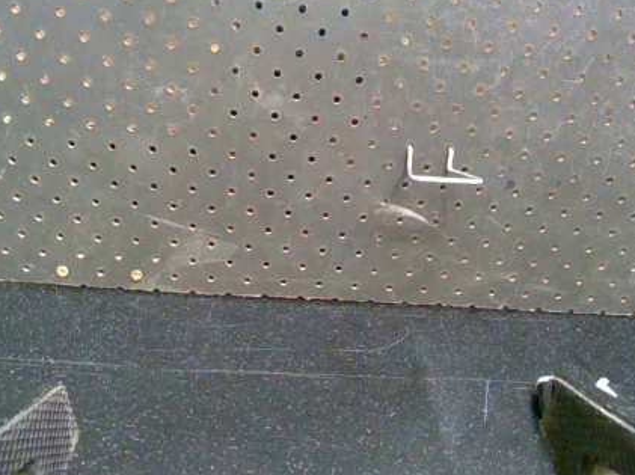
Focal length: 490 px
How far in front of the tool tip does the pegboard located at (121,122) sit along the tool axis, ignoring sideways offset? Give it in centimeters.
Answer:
Looks like 23.1 cm.
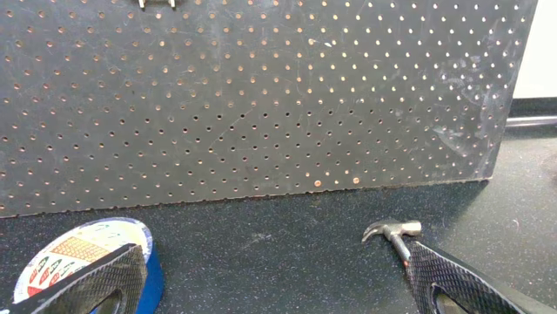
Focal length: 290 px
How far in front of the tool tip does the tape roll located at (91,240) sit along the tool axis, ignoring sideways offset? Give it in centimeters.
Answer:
Looks like 10.4 cm.
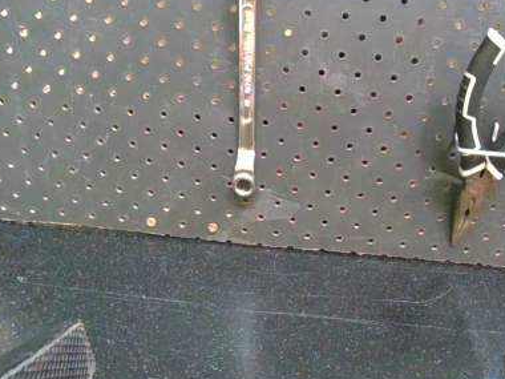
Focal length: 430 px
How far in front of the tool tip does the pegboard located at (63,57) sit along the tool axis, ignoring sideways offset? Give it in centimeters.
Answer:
Looks like 24.7 cm.
